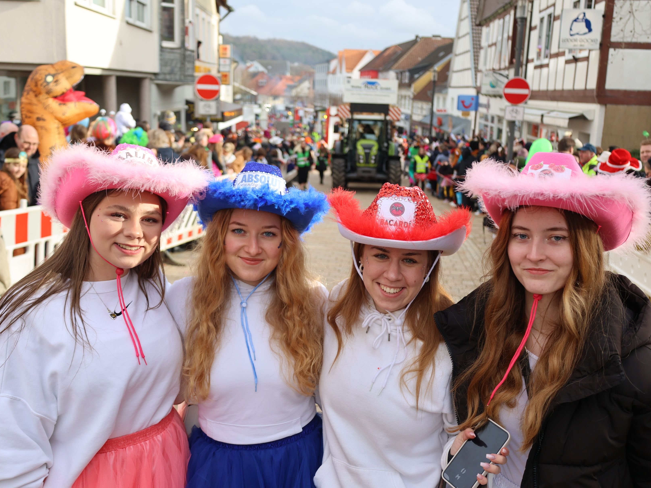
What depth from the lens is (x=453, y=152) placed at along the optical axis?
65.1ft

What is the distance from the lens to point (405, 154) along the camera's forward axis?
30536 mm

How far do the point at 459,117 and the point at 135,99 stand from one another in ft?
89.7

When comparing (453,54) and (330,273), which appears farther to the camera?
(453,54)

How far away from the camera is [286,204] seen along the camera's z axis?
2.51 m

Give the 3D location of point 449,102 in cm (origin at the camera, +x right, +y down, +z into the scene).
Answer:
(860, -981, 4308)

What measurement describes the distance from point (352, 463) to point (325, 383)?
1.07ft

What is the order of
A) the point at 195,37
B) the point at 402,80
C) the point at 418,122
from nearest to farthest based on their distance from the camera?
1. the point at 195,37
2. the point at 418,122
3. the point at 402,80

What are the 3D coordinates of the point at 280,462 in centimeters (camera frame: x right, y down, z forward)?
(-18, 89, 252)

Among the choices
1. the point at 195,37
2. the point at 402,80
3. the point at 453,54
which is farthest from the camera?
the point at 402,80

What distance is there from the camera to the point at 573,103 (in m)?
17.9

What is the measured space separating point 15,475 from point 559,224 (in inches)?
79.1

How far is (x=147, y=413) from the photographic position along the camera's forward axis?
235 cm

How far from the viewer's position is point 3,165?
233 inches

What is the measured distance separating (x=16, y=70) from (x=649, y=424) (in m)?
12.2

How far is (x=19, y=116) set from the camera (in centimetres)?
1069

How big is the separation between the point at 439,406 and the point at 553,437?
43 centimetres

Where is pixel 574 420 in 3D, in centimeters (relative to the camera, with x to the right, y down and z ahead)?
(81, 58, 203)

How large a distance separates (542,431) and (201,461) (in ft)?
4.37

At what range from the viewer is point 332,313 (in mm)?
2604

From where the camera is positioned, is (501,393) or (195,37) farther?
(195,37)

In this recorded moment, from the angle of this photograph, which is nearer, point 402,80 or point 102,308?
point 102,308

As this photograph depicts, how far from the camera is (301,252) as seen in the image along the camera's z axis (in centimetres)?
271
